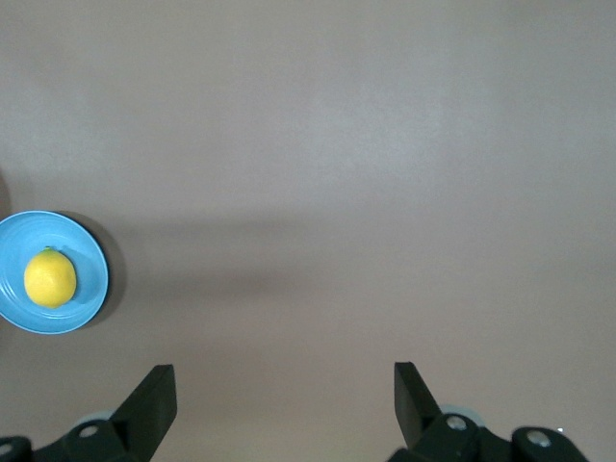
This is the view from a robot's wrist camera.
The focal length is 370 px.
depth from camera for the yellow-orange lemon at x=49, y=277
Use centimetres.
I'd say 54.0 cm.
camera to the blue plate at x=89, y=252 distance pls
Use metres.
That's 0.578 m.
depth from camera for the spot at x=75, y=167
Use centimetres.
Roughly 57.3 cm.
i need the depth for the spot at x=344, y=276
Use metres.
Estimated at 0.596 m.
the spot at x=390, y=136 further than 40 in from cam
No.
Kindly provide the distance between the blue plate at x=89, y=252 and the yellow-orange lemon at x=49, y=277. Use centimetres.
Roughly 6.3 cm.
